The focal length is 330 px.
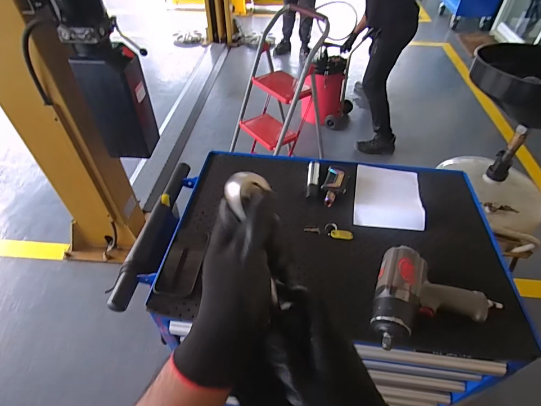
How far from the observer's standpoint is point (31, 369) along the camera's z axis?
1445 mm

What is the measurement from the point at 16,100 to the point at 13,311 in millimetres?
1026

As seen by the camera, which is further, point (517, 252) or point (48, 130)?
point (48, 130)

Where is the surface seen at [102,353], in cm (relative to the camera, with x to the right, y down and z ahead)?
(-79.1, 70.8, 154.8)

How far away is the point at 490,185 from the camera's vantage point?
1170 mm

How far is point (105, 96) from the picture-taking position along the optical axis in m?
1.269

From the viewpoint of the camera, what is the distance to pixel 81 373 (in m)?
1.491

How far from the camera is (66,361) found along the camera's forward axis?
149.3cm

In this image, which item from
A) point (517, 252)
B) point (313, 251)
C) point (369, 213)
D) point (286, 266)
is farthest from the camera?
point (517, 252)

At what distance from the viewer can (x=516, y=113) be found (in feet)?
3.552

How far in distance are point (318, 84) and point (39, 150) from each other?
200.0 centimetres

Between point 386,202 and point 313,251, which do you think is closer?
point 313,251

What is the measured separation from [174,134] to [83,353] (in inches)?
71.50

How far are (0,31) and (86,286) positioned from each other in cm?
120.9

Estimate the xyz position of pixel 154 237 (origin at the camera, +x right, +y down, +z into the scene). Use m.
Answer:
(-0.271, 0.079, 0.767)

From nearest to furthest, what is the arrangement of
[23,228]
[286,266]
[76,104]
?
[286,266], [76,104], [23,228]

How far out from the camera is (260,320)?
0.861 feet

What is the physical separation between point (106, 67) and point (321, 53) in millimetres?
1916

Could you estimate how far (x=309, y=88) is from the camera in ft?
5.637

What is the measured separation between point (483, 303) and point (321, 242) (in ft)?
0.988

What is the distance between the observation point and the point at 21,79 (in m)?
1.412

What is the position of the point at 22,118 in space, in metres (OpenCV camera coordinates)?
(-1.106, -0.375, 1.468)
